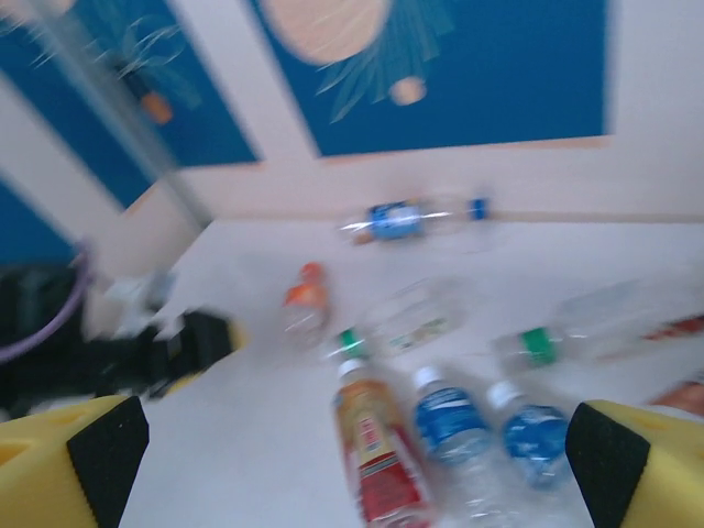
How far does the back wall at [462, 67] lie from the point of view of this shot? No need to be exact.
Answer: 505 millimeters
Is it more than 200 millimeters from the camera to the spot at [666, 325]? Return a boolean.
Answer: True
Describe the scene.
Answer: Several plastic bottles, mostly clear with colored labels or caps, lie scattered on a white surface. Yellow and black gripper fingers show at the lower corners, and another black robotic-looking device reaches in from the left. Behind is a pale wall with blue panels decorated with peach shapes and thin lines.
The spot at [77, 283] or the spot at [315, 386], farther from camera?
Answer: The spot at [315, 386]
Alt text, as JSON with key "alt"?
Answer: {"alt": "Blurry gripper view of plastic bottles lying on a white table in front of a wall with blue decorative panels"}
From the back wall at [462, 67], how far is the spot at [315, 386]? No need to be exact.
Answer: 426 millimeters
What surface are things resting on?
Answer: A plain white tabletop
